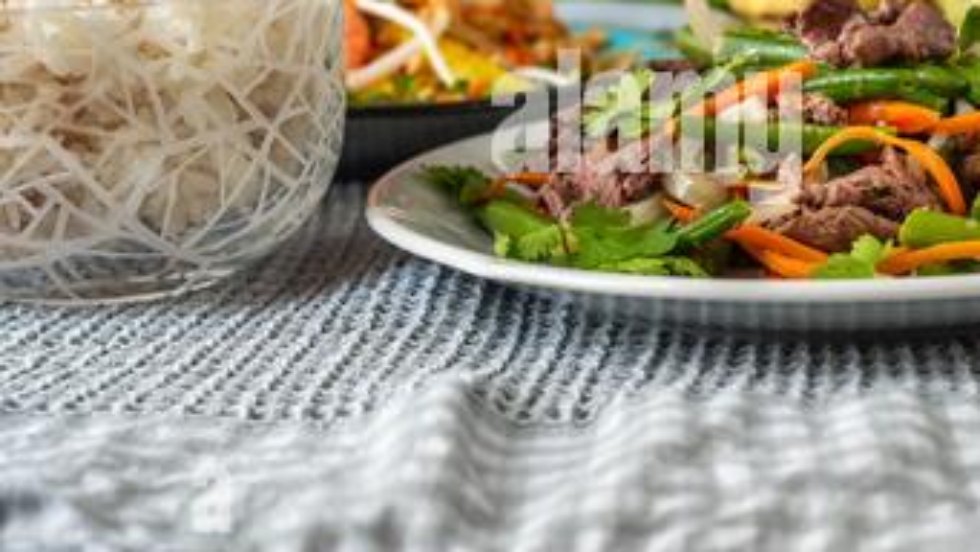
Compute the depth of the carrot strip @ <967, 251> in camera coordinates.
about 0.861 m
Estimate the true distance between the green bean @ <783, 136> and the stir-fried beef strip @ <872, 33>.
about 0.048 m
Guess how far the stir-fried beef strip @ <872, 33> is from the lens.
about 0.927 m
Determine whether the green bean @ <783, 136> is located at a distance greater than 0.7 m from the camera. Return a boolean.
true
